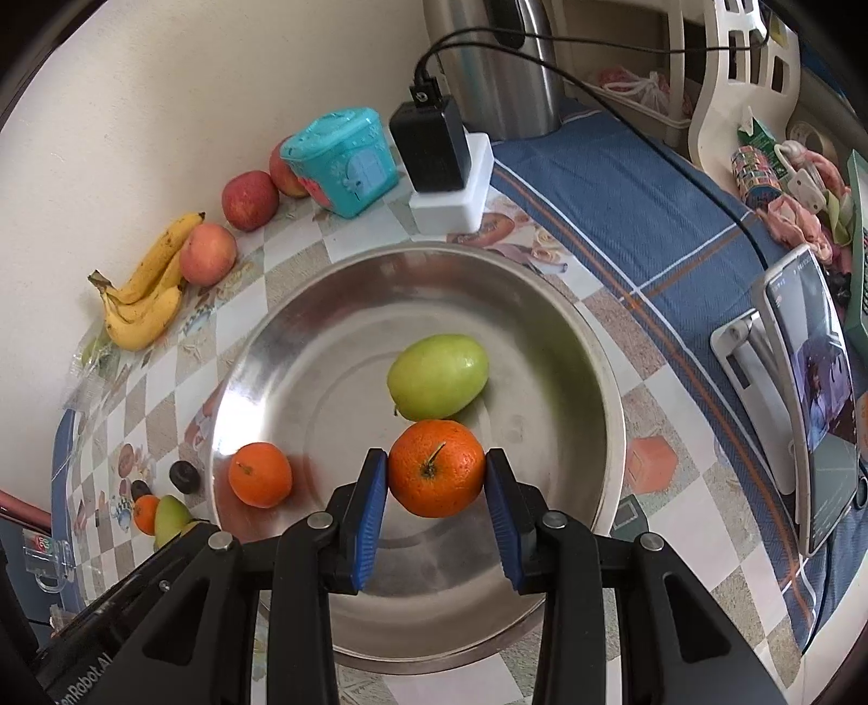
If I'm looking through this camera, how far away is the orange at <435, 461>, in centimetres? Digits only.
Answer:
10.8
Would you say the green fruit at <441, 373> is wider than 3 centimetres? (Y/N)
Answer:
Y.
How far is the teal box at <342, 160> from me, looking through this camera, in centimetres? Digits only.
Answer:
22.6
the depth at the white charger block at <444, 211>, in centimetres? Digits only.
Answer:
21.8
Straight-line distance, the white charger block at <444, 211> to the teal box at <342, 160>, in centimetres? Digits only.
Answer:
10.2
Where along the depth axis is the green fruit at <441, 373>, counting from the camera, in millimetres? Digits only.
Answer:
151
